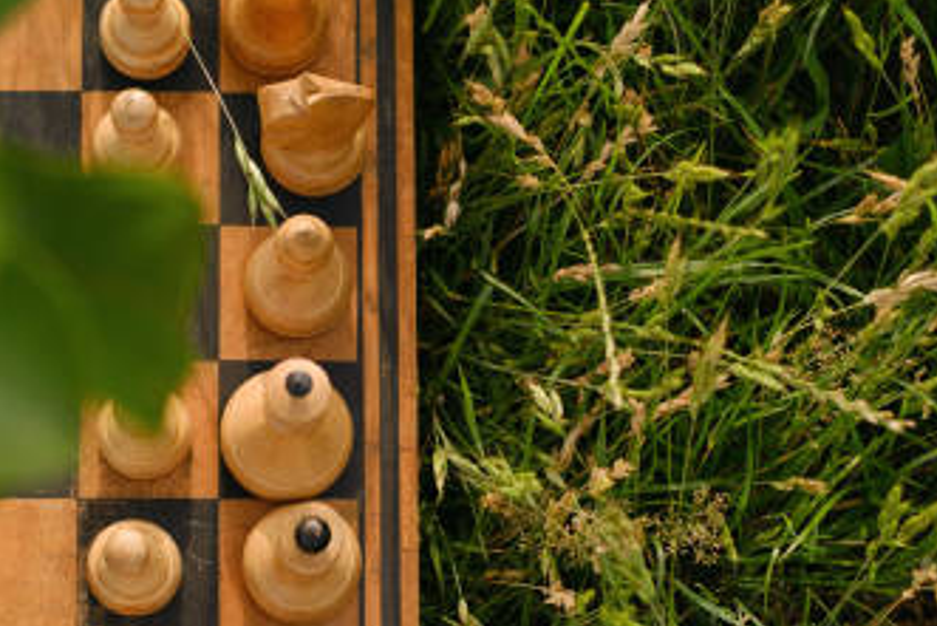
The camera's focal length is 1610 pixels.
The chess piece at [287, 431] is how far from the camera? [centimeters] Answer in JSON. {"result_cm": 53.5}
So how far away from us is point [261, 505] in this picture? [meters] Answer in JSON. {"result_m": 0.562}
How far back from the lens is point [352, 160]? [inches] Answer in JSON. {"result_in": 22.1}
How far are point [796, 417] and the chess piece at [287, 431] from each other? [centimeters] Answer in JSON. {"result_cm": 19.5}
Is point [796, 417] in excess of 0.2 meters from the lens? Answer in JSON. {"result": true}
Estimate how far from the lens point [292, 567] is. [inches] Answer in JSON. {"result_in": 21.0}
